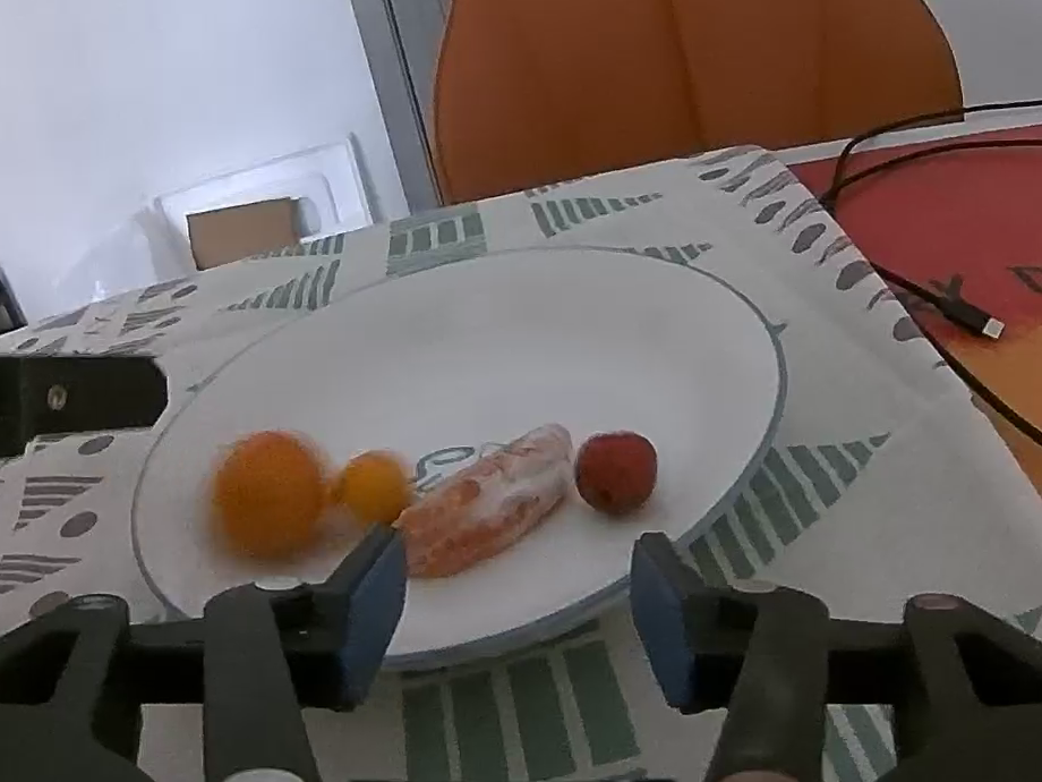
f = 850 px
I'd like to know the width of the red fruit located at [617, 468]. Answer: 0.9 inches
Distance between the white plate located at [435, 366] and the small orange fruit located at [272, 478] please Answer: 3.8 inches
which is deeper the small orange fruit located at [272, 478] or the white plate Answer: the white plate
